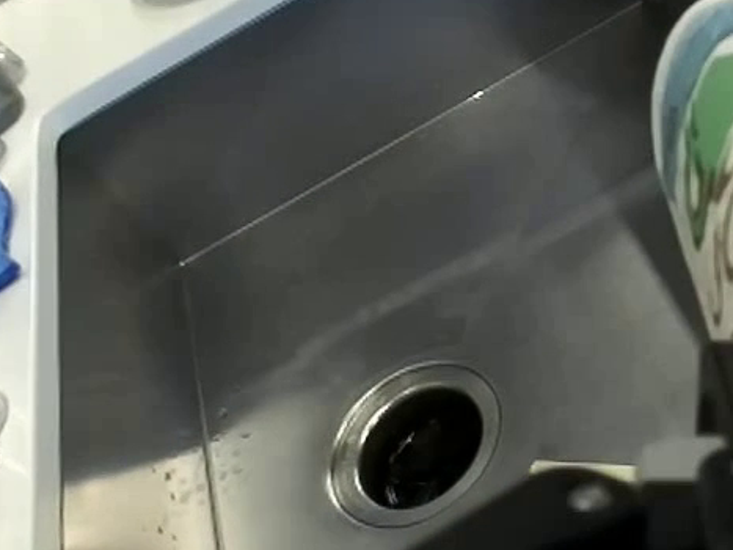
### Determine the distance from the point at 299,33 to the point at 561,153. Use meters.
About 0.205 meters

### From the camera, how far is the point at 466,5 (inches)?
About 33.8 inches

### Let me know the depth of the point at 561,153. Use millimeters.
About 821 millimeters

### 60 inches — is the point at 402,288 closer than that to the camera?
Yes

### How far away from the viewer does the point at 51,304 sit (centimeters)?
About 71.5 centimeters

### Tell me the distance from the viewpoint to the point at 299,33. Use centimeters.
About 84.9 centimeters

